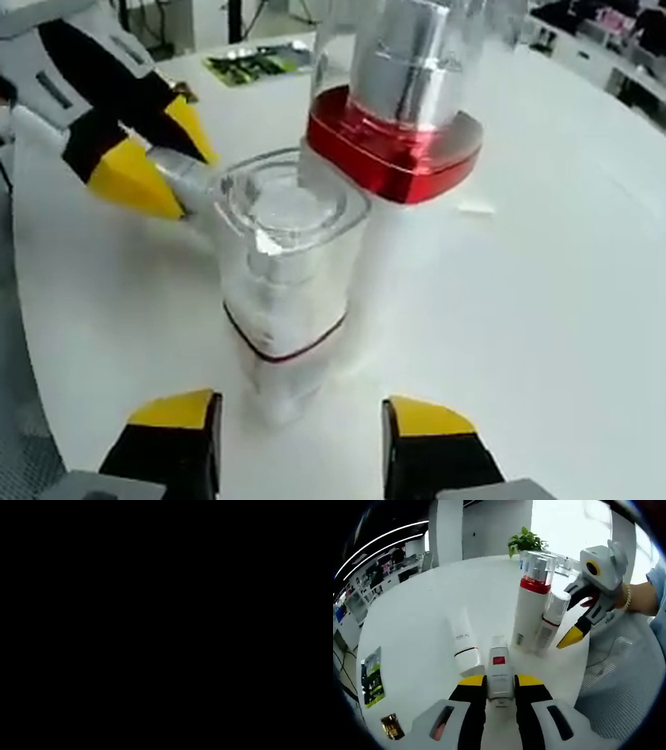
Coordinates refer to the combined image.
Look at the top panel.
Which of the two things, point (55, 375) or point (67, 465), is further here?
point (55, 375)

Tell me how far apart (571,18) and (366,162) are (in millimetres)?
2806

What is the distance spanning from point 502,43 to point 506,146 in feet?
2.22

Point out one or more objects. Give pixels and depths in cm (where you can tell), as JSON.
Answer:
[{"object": "tall bottle", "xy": [393, 147], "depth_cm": 7.4}, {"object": "smaller bottle", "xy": [279, 275]}]

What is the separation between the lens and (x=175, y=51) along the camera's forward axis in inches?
68.75

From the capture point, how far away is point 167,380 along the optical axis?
0.506 ft

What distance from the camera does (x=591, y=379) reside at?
0.18 metres

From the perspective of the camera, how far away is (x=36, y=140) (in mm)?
110

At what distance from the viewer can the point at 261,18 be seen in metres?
3.05

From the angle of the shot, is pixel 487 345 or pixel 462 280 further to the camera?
pixel 462 280

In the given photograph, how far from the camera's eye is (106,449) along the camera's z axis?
12.4 cm

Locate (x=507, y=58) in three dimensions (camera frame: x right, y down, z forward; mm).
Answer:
(397, -414, 653)

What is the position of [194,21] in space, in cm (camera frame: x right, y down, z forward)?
(-70.9, -119.8, 151.5)

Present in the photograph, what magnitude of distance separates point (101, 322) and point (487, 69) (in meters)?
0.67

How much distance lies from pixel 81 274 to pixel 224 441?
13.6cm

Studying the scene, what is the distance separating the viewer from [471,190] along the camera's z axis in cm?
28.3

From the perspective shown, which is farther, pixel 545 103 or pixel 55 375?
pixel 545 103

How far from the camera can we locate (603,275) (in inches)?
9.45
